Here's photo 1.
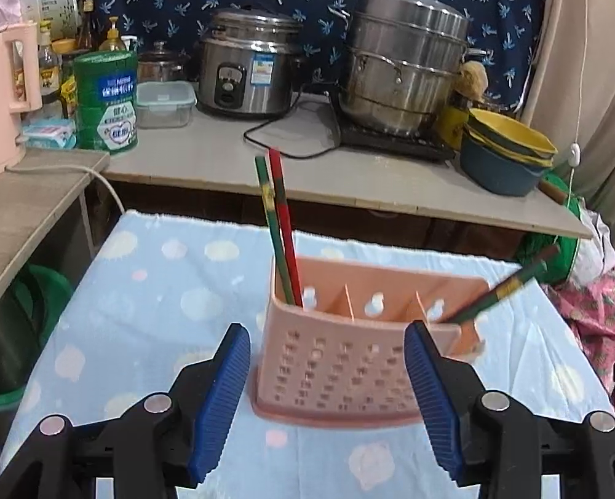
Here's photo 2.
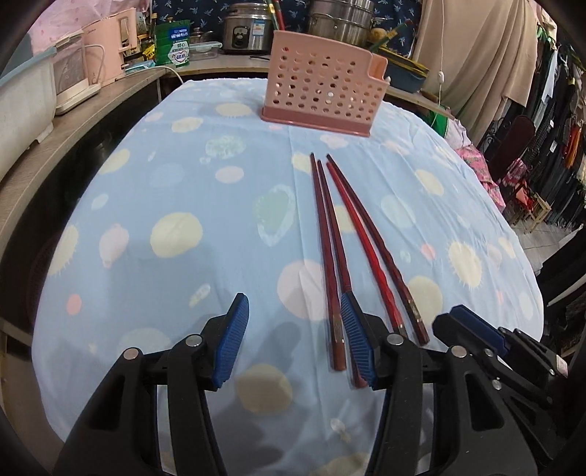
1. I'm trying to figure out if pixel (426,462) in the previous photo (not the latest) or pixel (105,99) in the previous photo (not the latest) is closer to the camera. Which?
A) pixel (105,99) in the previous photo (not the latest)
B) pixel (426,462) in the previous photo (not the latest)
B)
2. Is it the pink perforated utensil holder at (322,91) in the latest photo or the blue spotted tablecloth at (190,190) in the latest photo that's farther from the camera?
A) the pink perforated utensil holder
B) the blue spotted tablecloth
A)
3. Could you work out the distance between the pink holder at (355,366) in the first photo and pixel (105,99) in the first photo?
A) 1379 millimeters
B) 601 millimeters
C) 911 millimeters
B)
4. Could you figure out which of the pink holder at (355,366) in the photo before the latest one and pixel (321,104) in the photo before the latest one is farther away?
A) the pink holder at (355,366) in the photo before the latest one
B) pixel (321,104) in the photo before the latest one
B)
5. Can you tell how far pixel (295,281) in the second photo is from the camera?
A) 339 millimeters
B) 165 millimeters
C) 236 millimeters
B)
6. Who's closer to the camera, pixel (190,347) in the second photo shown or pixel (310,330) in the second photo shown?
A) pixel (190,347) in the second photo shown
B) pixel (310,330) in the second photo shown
A)
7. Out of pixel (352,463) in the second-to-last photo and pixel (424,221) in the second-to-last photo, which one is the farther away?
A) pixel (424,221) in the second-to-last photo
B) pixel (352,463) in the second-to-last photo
A)
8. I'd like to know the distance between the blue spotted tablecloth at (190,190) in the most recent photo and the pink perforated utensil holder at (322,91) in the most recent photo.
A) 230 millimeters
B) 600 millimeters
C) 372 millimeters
A)
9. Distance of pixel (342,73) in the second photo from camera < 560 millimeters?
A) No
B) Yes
B)
